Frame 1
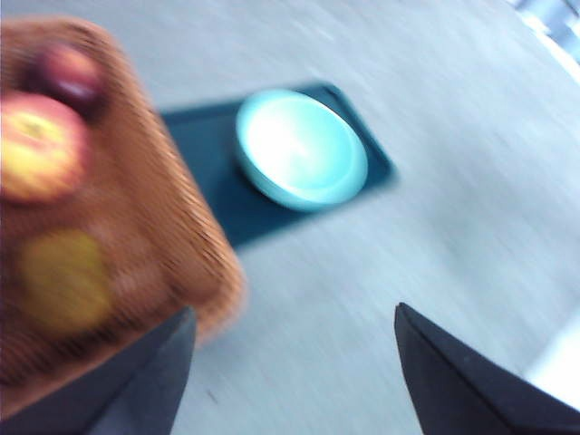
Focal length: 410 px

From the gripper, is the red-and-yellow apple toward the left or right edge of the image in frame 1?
left
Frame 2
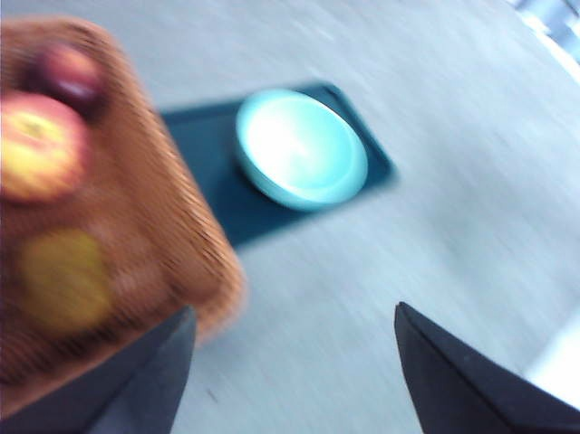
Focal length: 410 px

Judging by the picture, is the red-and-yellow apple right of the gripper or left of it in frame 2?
left
